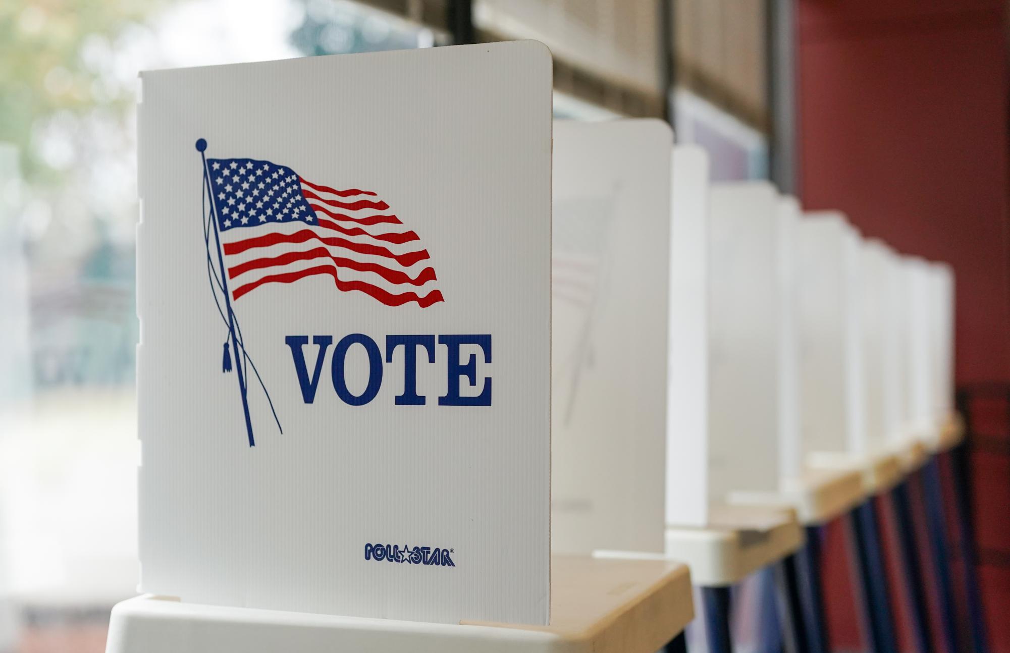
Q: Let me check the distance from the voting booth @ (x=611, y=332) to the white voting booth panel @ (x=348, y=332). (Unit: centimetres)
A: Somewhere around 51.6 cm.
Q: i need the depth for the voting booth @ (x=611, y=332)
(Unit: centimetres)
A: Roughly 187.9 cm.
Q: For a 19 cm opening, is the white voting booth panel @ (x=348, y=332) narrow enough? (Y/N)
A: N
